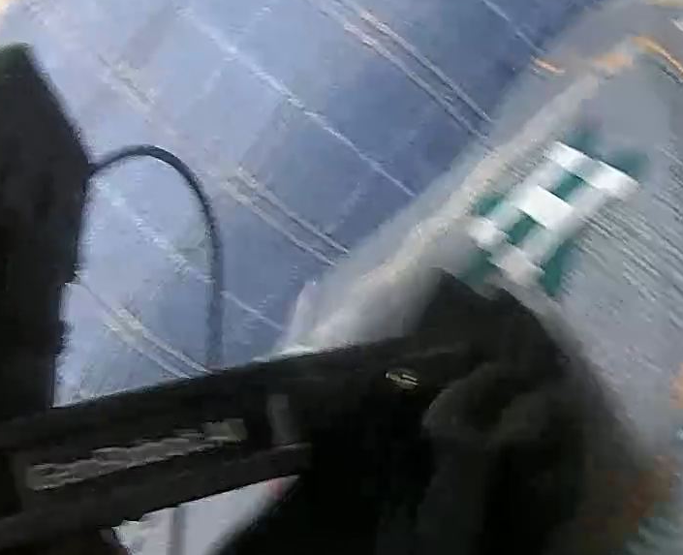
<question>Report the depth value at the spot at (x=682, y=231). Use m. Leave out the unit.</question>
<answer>0.153</answer>
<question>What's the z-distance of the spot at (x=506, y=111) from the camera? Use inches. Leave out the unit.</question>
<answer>14.6</answer>
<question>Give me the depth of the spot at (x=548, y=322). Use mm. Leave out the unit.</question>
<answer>174</answer>
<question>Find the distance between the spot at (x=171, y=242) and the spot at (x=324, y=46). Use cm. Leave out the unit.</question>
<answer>20.0</answer>
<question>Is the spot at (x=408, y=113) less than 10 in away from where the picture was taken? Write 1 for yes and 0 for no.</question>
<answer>0</answer>
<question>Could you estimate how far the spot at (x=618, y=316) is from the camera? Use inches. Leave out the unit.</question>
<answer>6.0</answer>
